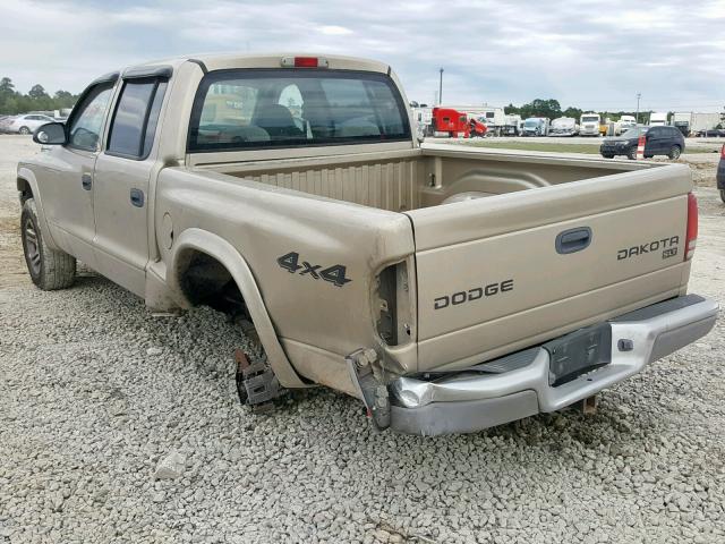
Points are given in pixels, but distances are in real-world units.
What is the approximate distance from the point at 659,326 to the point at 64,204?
4290 millimetres

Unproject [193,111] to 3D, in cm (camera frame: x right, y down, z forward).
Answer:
(-99, -93, 402)

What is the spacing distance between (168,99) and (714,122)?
66.1 meters

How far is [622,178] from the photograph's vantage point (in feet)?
10.5

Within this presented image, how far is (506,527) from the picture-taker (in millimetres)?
2848

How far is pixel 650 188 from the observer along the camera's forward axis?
3287 millimetres

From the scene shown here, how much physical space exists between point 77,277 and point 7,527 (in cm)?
408

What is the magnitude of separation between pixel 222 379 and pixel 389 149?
2032 mm

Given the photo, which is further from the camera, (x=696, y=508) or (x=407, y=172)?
(x=407, y=172)

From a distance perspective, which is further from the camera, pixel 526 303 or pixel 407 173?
pixel 407 173

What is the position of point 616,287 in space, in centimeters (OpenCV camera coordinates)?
(119, 7, 324)

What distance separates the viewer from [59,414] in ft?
12.5

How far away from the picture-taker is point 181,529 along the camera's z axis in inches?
112

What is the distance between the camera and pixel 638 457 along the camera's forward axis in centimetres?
335

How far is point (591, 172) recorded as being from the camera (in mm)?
4004

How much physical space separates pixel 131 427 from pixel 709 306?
9.96 ft

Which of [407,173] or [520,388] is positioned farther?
[407,173]

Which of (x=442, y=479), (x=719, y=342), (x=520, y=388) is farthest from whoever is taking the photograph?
(x=719, y=342)

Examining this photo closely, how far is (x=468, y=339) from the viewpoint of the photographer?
273 centimetres

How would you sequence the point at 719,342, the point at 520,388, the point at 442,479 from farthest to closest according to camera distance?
the point at 719,342, the point at 442,479, the point at 520,388

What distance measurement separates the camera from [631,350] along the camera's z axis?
123 inches

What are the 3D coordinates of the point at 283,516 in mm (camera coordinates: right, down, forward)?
(-334, 1037, 2934)

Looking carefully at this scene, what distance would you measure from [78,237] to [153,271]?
1.38m
